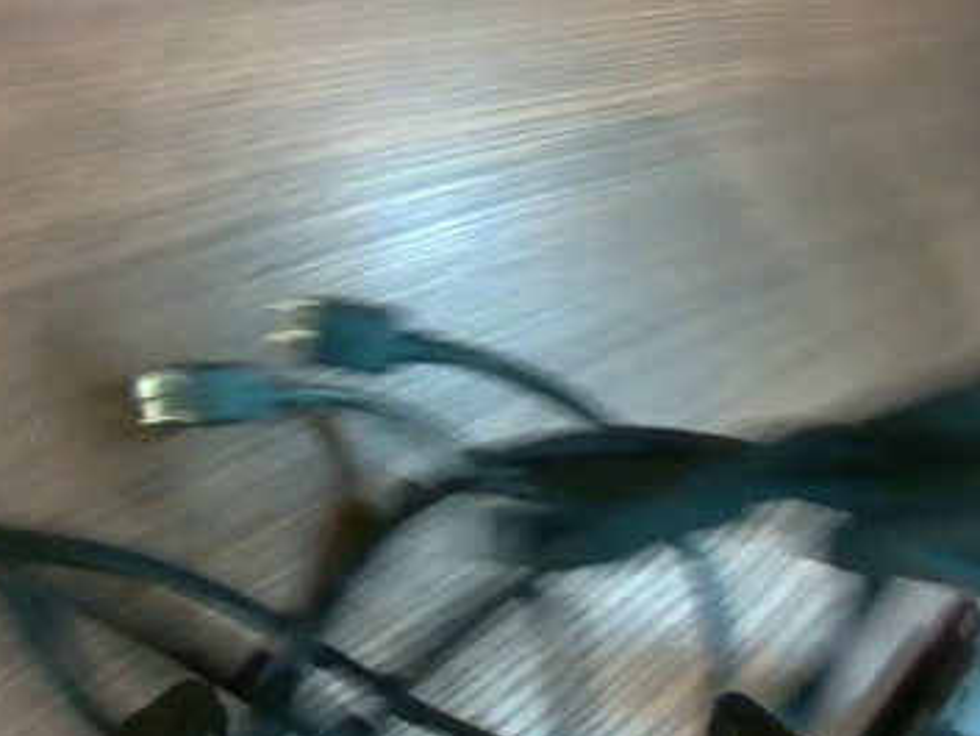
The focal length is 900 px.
Query: How wide is the plug located at (342, 334) where the fingers would close on it?
Result: ~0.8 inches
Query: distance camera the plug located at (342, 334)
Result: ~10.2 inches
